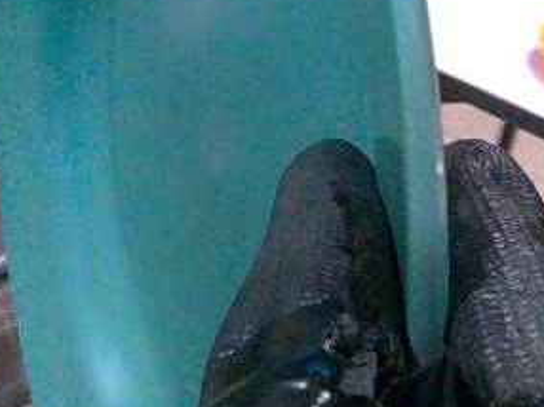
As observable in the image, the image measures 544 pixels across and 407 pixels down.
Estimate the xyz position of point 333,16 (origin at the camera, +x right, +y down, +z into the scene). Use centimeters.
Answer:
(0.9, -2.7, 10.7)

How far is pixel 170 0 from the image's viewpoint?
0.157m

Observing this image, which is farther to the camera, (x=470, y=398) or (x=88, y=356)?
(x=88, y=356)

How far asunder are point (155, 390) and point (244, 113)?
8.6cm

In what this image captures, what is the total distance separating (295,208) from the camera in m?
0.076

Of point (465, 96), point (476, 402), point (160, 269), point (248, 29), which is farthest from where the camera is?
point (465, 96)

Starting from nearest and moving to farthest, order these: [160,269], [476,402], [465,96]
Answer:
[476,402] < [160,269] < [465,96]

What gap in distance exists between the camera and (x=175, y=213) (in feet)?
0.565

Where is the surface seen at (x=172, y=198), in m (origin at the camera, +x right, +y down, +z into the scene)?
(-0.022, -0.001, 0.172)

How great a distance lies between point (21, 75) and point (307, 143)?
0.395 feet

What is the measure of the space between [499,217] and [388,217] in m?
0.011

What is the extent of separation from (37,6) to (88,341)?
3.46 inches

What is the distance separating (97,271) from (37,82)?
0.053 meters

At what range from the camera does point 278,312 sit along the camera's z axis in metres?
0.065

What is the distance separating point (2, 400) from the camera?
29.93 inches

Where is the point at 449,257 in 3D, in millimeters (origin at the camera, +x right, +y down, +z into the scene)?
(16, 5, 71)

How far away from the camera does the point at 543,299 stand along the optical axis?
64 millimetres

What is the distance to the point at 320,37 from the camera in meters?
0.112

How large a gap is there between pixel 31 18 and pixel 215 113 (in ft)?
0.282

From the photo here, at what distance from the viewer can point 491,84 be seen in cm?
54.1

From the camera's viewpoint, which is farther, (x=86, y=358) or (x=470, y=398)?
(x=86, y=358)

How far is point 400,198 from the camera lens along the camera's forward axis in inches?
2.76
